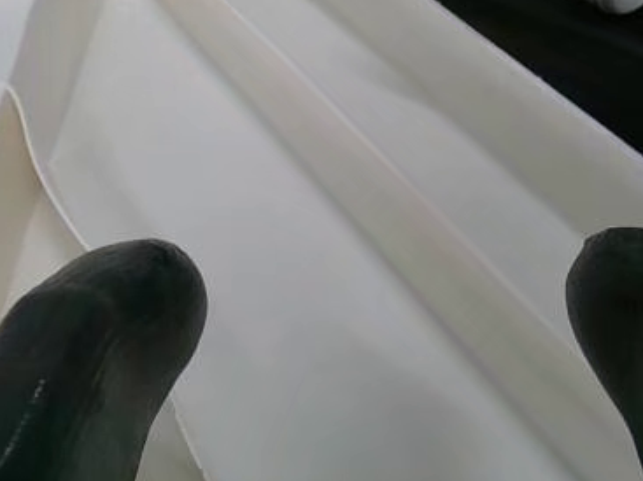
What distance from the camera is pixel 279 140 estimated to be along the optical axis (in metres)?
0.196

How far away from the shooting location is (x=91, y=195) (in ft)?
0.602

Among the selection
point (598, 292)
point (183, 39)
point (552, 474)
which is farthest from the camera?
point (183, 39)

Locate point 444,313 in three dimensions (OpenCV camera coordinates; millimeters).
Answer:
(27, 16, 157)

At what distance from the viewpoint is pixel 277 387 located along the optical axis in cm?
14.9

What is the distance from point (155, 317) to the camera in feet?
0.282

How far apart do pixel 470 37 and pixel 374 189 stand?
0.051 m

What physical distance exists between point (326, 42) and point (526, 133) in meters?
0.078

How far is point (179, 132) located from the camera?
20.0 cm

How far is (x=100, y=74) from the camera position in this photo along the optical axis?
0.712 feet

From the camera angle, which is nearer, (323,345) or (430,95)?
(323,345)

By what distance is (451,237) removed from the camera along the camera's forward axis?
0.154 meters

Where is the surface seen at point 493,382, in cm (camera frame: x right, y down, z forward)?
(3.6, 2.9, 14.9)

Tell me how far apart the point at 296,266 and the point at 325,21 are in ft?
0.335

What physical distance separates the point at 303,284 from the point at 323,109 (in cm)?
4.9

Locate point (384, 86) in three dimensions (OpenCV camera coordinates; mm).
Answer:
(19, -45, 209)

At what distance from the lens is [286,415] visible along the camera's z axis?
145 mm

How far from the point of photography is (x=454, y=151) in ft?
0.622

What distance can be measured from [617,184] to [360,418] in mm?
77

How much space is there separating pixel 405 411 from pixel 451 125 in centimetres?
8.6

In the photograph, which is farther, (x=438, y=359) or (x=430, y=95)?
(x=430, y=95)

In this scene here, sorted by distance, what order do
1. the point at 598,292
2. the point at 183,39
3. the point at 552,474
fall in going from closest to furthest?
the point at 598,292, the point at 552,474, the point at 183,39
